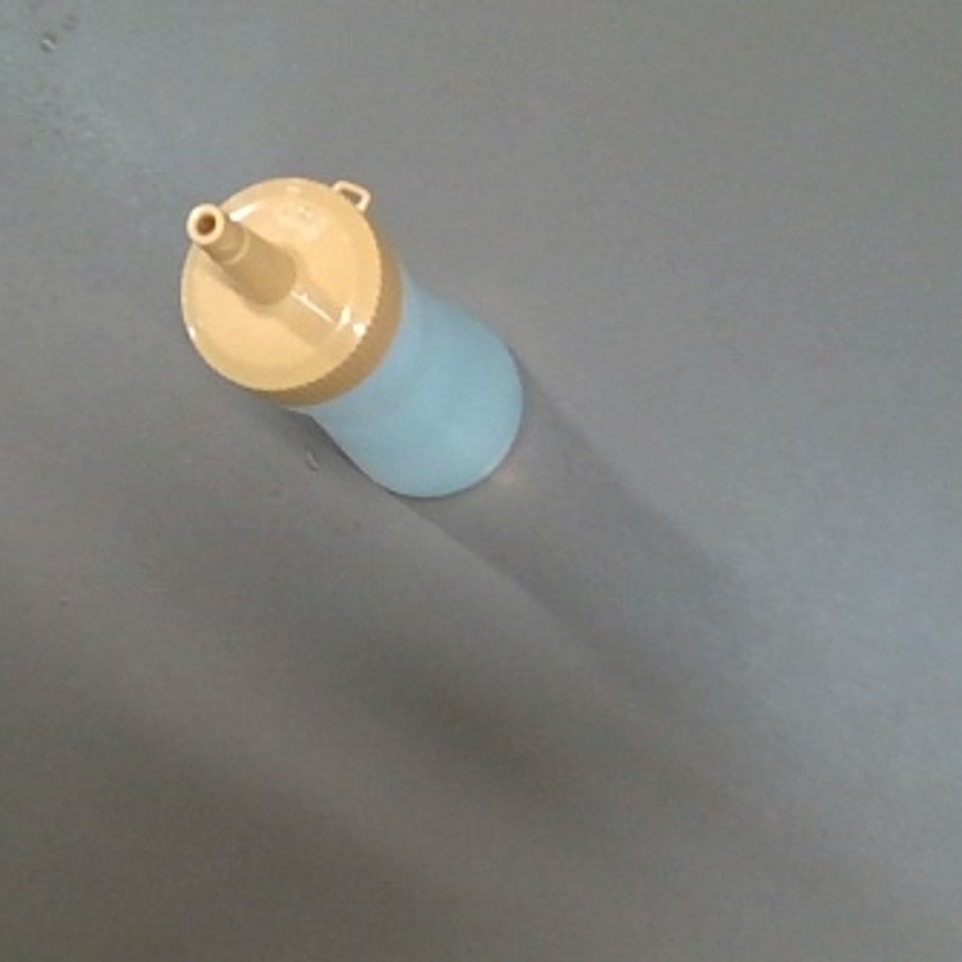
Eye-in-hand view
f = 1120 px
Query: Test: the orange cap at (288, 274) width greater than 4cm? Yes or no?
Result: yes
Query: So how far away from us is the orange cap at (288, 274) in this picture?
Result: ~0.264m
